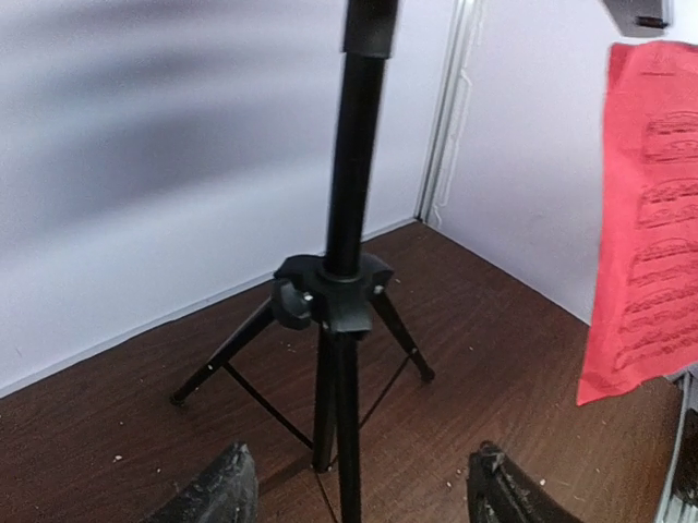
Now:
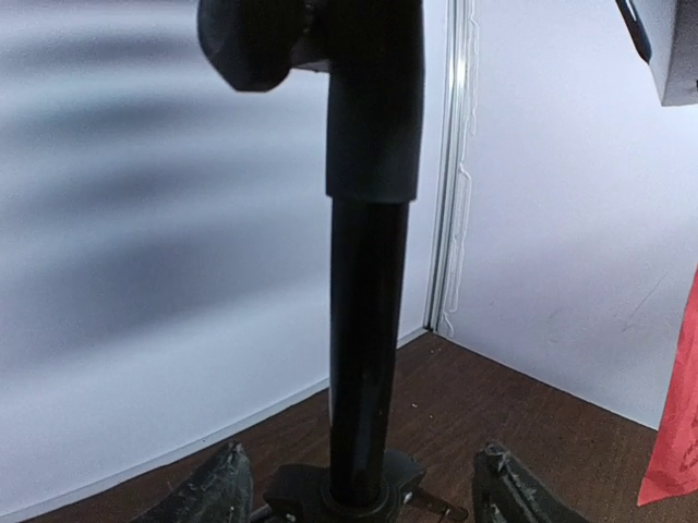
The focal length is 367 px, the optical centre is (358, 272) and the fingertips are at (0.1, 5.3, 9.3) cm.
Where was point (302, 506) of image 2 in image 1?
[303, 275]
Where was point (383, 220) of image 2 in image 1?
[370, 72]
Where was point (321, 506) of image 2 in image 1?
[315, 275]
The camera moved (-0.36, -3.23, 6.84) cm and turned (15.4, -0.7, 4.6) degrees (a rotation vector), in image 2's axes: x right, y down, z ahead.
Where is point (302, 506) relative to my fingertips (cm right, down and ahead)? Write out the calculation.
In image 1: (303, 275)
Lens distortion: too large to triangulate
Depth ≈ 12.3 cm
Right of the camera ≈ -2.2 cm
Down from the camera ≈ 9.2 cm
From the fingertips = (right, down, depth) - fingertips = (-2.2, 9.2, 12.3) - (0.1, 5.3, 9.3) = (-2.3, 3.9, 3.0) cm
Between the fingers? no
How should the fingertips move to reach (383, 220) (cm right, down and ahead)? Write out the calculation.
In image 1: (370, 72)
Lens distortion: too large to triangulate
Depth ≈ 7.9 cm
Right of the camera = (x - centre x) × depth / focal length = (383 - 358) × 7.9 / 367 = 0.5 cm
Down from the camera = (y - centre y) × depth / focal length = (220 - 272) × 7.9 / 367 = -1.1 cm
From the fingertips = (right, down, depth) - fingertips = (0.5, -1.1, 7.9) - (0.1, 5.3, 9.3) = (0.4, -6.4, -1.4) cm
Between the fingers? no
